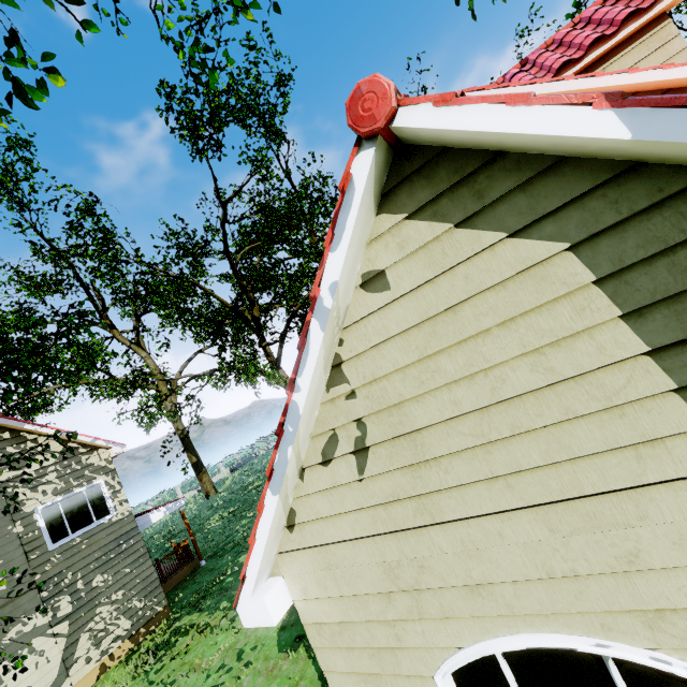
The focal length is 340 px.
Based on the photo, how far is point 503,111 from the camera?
1.93 metres

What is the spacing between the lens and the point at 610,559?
2219 millimetres

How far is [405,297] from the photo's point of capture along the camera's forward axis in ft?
8.71

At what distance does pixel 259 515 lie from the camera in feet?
10.8

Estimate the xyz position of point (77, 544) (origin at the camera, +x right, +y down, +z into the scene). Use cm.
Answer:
(-873, 661, 1129)

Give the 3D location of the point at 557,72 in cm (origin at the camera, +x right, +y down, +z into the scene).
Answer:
(386, -489, 620)

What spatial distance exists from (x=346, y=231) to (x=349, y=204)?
0.18m

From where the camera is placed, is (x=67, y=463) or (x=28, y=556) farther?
(x=67, y=463)

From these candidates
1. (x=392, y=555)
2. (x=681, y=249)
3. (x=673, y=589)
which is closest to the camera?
(x=681, y=249)

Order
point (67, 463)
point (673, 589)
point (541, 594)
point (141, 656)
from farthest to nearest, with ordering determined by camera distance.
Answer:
point (67, 463)
point (141, 656)
point (541, 594)
point (673, 589)

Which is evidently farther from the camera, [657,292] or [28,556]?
[28,556]

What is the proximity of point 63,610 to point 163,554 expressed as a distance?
1193cm

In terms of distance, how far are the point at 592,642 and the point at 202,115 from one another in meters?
18.1

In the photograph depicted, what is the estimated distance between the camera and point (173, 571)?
50.4 feet

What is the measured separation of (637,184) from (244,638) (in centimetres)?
1196

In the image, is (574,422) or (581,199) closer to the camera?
(581,199)

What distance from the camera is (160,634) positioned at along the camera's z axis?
11328 millimetres

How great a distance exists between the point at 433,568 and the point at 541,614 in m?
0.78

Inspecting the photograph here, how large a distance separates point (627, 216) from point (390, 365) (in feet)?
5.71

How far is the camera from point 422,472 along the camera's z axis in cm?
277

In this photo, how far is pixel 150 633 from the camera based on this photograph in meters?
11.7

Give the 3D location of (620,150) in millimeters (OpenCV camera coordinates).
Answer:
(1489, -1034, 1844)

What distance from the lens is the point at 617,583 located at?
7.29ft
